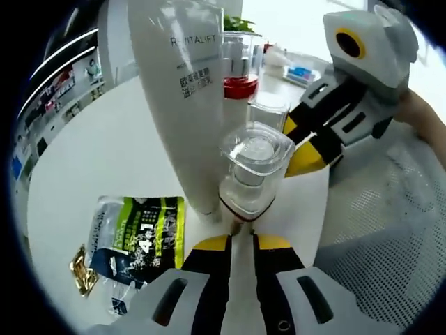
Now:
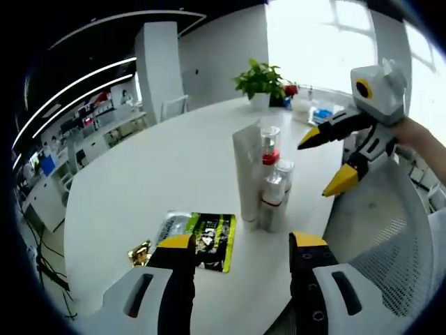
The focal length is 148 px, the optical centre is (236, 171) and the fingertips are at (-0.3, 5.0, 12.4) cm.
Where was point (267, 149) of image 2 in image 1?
[236, 68]
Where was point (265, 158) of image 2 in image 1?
[231, 85]
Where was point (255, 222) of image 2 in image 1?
[215, 215]
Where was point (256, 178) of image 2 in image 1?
[206, 127]
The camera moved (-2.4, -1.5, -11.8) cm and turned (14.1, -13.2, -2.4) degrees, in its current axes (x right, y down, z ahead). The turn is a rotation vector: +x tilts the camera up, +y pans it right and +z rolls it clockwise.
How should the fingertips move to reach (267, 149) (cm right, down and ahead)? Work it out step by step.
In image 1: (236, 68)
Lens distortion: too large to triangulate
Depth ≈ 21.1 cm
Right of the camera = (x − centre x) × depth ÷ focal length = (267 − 236) × 21.1 ÷ 148 = 4.4 cm
Down from the camera = (y − centre y) × depth ÷ focal length = (149 − 171) × 21.1 ÷ 148 = -3.1 cm
Offset = (right, down, depth) − fingertips = (4.4, -3.1, 21.1) − (-0.3, 5.0, 12.4) = (4.7, -8.1, 8.7) cm
Between the fingers? no
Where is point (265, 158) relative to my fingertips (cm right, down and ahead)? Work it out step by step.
In image 1: (231, 85)
Lens distortion: too large to triangulate
Depth ≈ 21.1 cm
Right of the camera = (x − centre x) × depth ÷ focal length = (265 − 236) × 21.1 ÷ 148 = 4.1 cm
Down from the camera = (y − centre y) × depth ÷ focal length = (158 − 171) × 21.1 ÷ 148 = -1.9 cm
Offset = (right, down, depth) − fingertips = (4.1, -1.9, 21.1) − (-0.3, 5.0, 12.4) = (4.4, -6.9, 8.7) cm
Between the fingers? no
